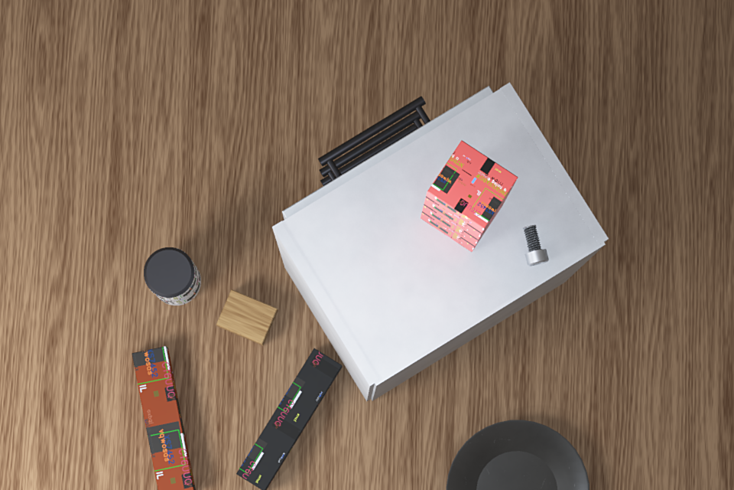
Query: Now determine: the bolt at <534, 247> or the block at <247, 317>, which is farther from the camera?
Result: the block
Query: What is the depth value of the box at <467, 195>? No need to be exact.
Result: 7 feet
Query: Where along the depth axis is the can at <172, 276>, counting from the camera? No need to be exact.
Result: 8 feet
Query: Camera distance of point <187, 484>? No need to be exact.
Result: 9 feet
